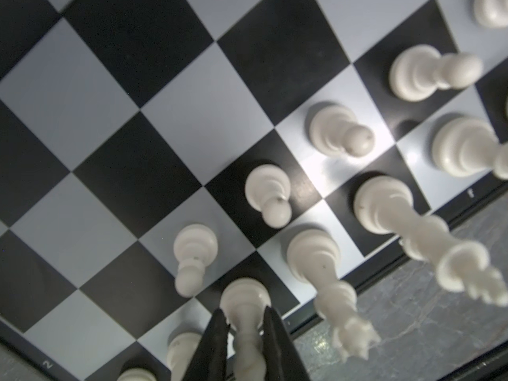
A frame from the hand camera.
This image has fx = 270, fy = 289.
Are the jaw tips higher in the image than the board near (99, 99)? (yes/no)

no

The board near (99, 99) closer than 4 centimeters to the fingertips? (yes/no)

no

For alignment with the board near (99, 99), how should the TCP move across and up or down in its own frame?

4.6 centimeters to the left, 6.8 centimeters up

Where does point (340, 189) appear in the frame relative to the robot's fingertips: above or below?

above

